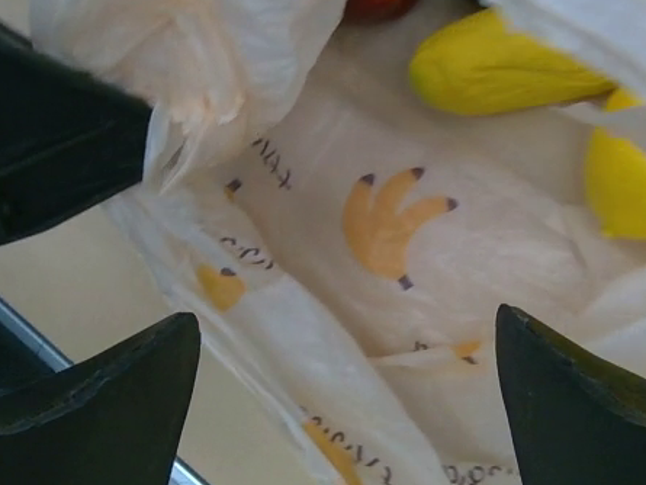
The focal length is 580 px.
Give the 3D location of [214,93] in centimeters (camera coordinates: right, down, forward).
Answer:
(-3.6, -4.9, 19.1)

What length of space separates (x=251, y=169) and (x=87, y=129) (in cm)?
13.5

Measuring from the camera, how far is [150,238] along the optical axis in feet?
0.739

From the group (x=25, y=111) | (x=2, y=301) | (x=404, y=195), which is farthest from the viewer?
(x=2, y=301)

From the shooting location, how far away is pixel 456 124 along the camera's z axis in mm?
287

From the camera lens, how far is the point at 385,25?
303 millimetres

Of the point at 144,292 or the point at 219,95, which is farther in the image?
the point at 144,292

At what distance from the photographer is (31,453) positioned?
0.078 m

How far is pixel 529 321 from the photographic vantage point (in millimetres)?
127

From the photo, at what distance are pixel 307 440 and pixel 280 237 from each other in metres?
0.119

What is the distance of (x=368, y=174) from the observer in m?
0.301

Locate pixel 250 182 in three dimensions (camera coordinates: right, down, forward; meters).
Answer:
(-0.041, -0.033, 0.323)

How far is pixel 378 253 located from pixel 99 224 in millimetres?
174

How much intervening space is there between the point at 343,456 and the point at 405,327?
0.082 meters

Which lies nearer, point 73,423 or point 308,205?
point 73,423

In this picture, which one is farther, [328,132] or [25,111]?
[328,132]

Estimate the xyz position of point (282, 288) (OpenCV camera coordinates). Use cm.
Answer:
(-1.7, 1.8, 23.6)

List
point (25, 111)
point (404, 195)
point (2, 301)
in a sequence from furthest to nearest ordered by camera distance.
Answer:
point (2, 301) > point (404, 195) > point (25, 111)

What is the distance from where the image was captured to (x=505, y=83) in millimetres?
249

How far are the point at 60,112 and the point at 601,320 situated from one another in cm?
23.5

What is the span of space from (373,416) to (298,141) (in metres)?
0.155

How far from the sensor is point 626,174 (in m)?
0.227

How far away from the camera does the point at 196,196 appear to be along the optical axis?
22.6cm
